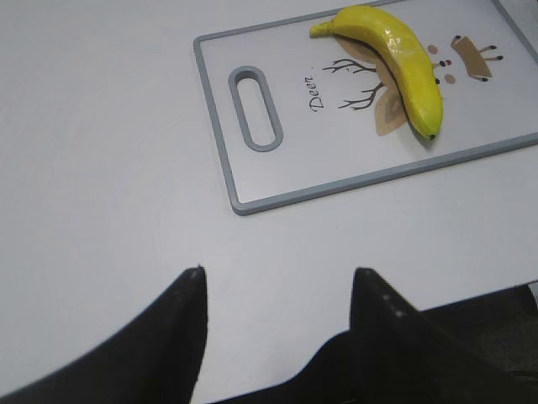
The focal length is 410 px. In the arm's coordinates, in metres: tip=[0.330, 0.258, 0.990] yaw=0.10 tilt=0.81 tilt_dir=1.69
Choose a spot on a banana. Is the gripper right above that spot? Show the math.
Banana: pixel (368, 24)
Spot straight below the gripper: (276, 357)
Offset right in the image ~ 0.095 m
Offset up in the image ~ 0.324 m
Image right, in the arm's axes = (cos(yaw), sin(yaw)) = (cos(0.10), sin(0.10)) = (0.995, 0.100)
Image up, in the arm's axes = (-sin(yaw), cos(yaw)) = (-0.100, 0.995)
Move = offset right * image right + offset up * image up = 0.095 * (0.995, 0.100) + 0.324 * (-0.100, 0.995) = (0.062, 0.332) m
Goal = tip + move = (0.330, 0.258) + (0.062, 0.332) = (0.392, 0.590) m
Length of the move = sqrt(0.062**2 + 0.332**2) = 0.338 m
Lined up (within 0.02 m)? 0.338 >= 0.02, so no
